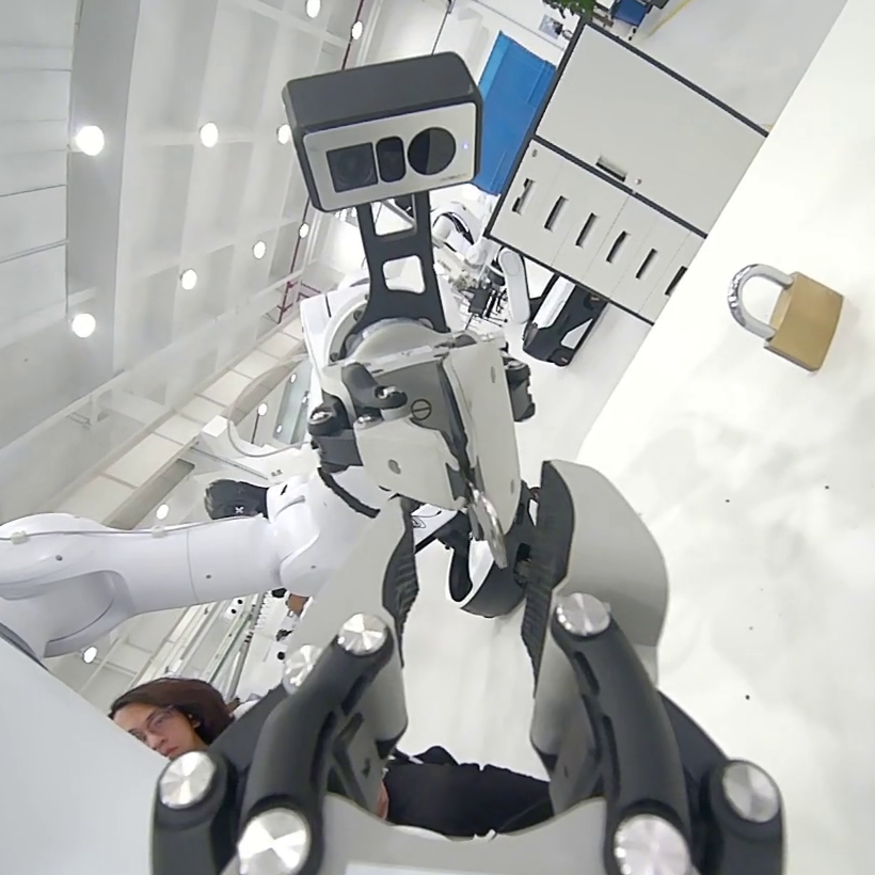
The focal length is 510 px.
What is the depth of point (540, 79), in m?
2.063
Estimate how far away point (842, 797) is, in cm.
17.7
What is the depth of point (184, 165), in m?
4.624
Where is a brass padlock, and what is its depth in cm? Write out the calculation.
Position in the image: (806, 311)
Opposite edges: (766, 343), (801, 274)
Span in pixels = √((801 − 766)² + (343 − 274)²) = 77 px
Real span ≈ 4.1 cm
Depth = focal length × real span / span in pixels = 510 × 4.1 / 77 = 27.2 cm
